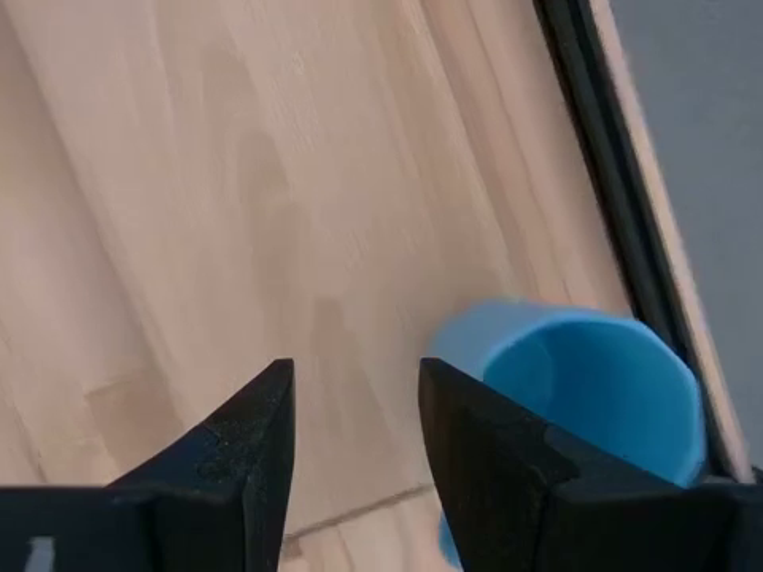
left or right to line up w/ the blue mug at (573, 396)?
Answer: right
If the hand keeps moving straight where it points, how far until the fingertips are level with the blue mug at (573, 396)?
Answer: about 4.7 inches
